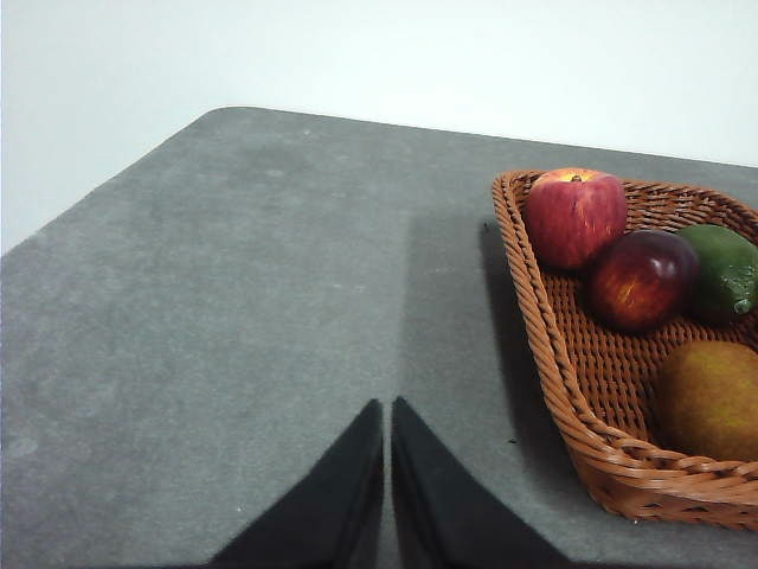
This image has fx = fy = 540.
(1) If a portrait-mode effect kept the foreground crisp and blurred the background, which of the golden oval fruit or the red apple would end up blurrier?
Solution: The red apple
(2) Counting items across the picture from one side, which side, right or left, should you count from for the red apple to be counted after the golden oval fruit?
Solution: Right
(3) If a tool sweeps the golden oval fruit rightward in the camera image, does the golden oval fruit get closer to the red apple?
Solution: No
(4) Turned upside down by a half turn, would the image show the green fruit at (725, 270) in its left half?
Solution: Yes
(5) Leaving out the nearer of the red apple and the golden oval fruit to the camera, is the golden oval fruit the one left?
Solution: No
